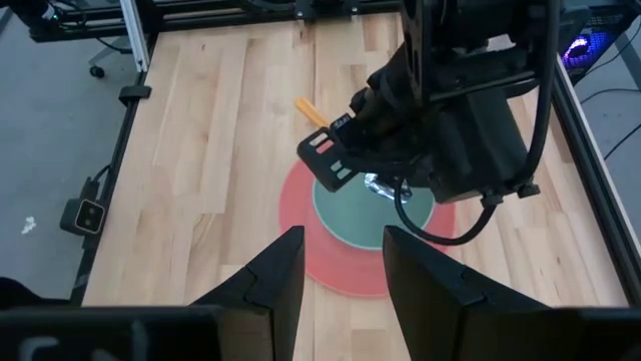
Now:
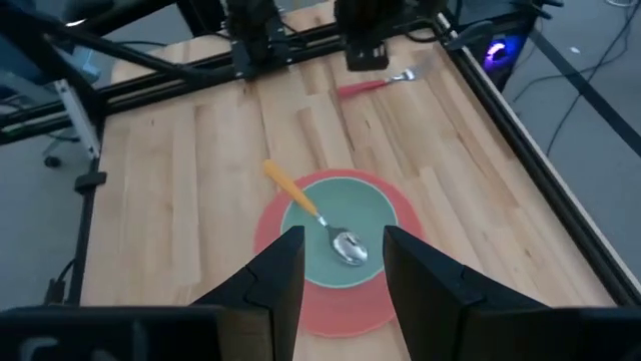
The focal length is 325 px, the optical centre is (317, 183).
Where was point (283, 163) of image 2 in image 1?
[327, 116]
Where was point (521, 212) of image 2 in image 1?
[563, 218]
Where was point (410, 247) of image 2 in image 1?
on the gripper
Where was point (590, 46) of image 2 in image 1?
out of view
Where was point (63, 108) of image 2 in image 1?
[121, 15]
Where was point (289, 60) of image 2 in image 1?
[355, 10]
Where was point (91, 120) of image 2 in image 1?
[144, 34]
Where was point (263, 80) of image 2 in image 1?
[323, 25]
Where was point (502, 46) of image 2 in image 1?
[584, 42]
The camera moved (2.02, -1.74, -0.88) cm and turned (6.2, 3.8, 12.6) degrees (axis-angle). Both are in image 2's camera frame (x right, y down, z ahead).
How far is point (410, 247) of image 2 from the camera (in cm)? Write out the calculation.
In image 1: it moves with the camera, so can't triangulate
Estimated depth ≈ 8.8 cm
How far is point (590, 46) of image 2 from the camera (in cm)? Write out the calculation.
In image 1: out of view, so can't triangulate
Estimated depth ≈ 179.6 cm
